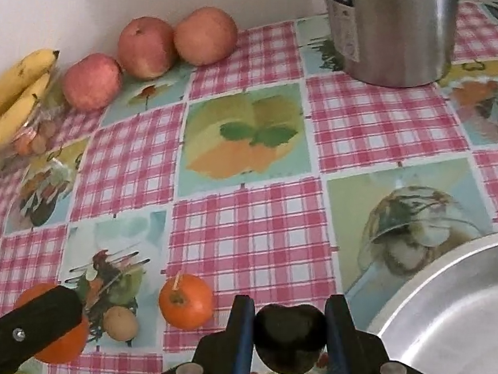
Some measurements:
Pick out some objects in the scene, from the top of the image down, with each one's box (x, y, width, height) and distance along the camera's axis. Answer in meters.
red apple: [174, 7, 64, 59]; 0.338 m
red apple: [117, 17, 60, 63]; 0.352 m
red apple: [62, 53, 60, 59]; 0.352 m
orange fruit: [159, 272, 55, 57]; 0.206 m
yellow fruit: [103, 306, 36, 36]; 0.217 m

